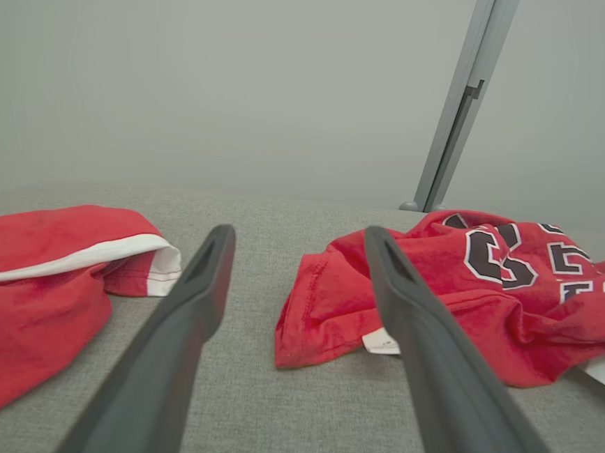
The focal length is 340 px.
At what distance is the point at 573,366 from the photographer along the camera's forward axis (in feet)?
0.767

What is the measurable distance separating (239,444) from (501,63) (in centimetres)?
68.4

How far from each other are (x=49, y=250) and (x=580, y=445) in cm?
34.8

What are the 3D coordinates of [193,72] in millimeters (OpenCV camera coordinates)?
(-197, -277, 608)

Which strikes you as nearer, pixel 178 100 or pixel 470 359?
pixel 470 359

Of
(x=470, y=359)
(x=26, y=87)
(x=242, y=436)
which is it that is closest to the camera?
(x=470, y=359)

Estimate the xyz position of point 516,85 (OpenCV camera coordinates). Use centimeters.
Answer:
(38.7, -25.6, 59.8)

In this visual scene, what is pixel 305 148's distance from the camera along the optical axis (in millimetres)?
677

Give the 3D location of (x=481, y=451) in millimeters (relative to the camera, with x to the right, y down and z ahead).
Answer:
(27, 34, 51)

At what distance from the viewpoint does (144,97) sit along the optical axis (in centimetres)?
63.5

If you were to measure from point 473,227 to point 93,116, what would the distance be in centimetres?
70.0

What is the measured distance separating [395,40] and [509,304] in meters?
0.507

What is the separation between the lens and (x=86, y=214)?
10.52 inches

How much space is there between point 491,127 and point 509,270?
0.495 metres

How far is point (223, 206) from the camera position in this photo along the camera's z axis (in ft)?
1.260

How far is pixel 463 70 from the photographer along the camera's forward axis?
23.26 inches

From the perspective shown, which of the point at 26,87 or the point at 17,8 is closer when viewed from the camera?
the point at 17,8

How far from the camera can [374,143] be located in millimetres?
666

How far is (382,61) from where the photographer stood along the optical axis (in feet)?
1.925

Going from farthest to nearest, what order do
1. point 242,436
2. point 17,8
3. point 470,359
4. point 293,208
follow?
1. point 17,8
2. point 293,208
3. point 242,436
4. point 470,359

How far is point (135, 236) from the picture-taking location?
243mm

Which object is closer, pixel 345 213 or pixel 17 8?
pixel 345 213

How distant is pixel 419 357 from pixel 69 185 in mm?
477
